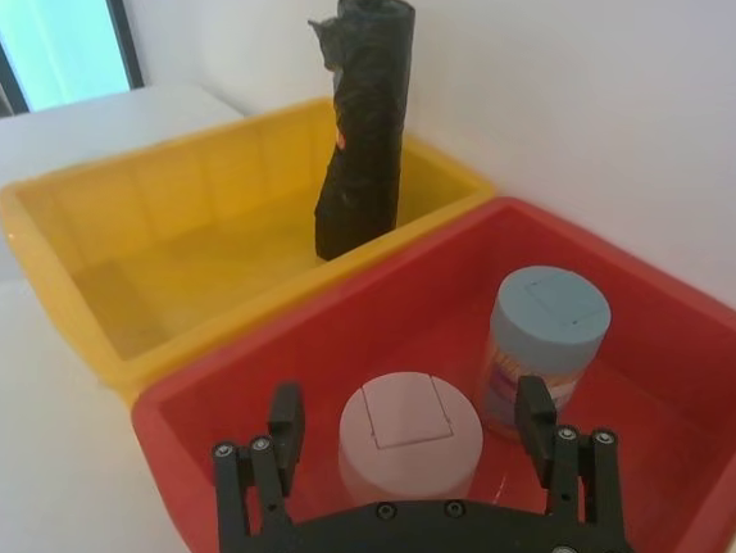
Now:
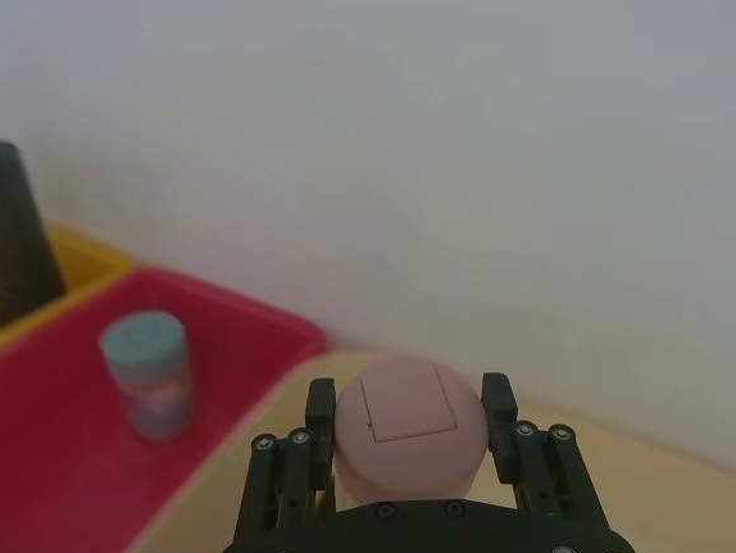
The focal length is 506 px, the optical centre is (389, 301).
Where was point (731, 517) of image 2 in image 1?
out of view
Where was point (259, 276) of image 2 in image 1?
[695, 245]
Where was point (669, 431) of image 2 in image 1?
out of view
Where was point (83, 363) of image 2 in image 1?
[423, 308]
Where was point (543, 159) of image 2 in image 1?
out of view
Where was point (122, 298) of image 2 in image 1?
[480, 233]
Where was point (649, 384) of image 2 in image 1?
out of view
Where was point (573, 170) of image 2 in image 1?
out of view
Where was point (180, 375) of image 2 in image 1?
[584, 370]
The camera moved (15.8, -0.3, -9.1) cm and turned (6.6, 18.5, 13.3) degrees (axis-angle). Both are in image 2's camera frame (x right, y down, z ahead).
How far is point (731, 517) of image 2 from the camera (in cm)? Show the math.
Same point in image 1: out of view, so can't triangulate
Estimated depth ≈ 28.2 cm
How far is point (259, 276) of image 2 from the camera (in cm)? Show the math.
Same point in image 1: (695, 245)
Lens distortion: small
With the camera's turn undone = (695, 245) rotated by (-6.6, -18.5, -13.3) degrees = (490, 264)
Shift in x = 490 − 259 = 231 px
Pixels from centre = 490 − 389 = 101 px
Depth = (focal length × move right − pixels from centre × move ahead) ÷ shift = (506 × 15.8 − 101 × (-9.1)) ÷ 231 = (7994.8 − (-919.1)) ÷ 231 = 8913.9 ÷ 231 = 38.6 cm
